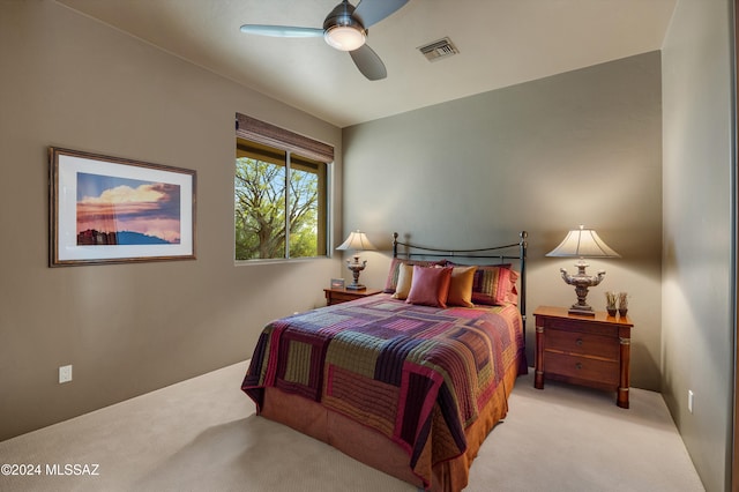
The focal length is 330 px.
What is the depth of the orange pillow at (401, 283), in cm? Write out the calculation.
Edge pixels: (407, 264), (399, 300)
True size ≈ 36.7 cm
Apparent size = √((407 - 399)² + (300 - 264)²) = 37 px
Depth = focal length · true size / apparent size = 330 · 36.7 / 37 = 327.3 cm
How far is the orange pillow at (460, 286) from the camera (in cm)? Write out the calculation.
Edge pixels: (464, 267), (460, 306)
True size ≈ 36.6 cm
Apparent size = √((464 - 460)² + (306 - 267)²) = 39 px
Depth = focal length · true size / apparent size = 330 · 36.6 / 39 = 309.7 cm
